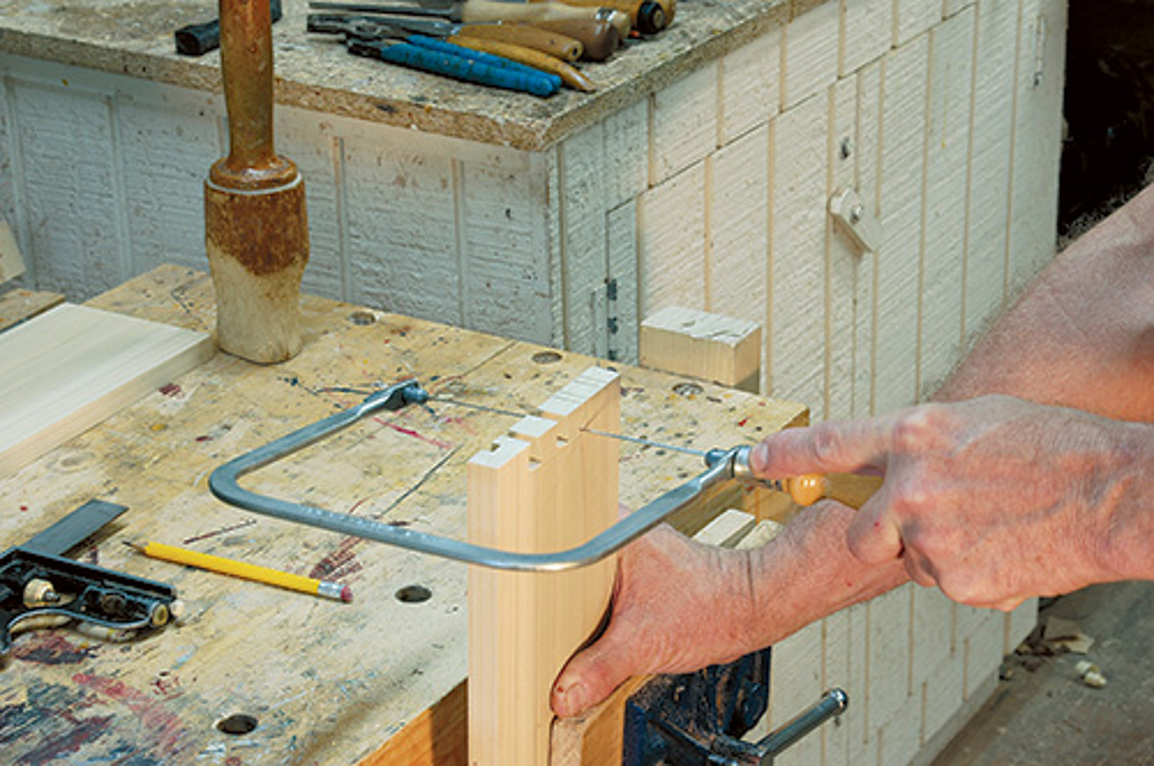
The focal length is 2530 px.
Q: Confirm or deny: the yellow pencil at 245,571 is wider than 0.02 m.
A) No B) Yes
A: A
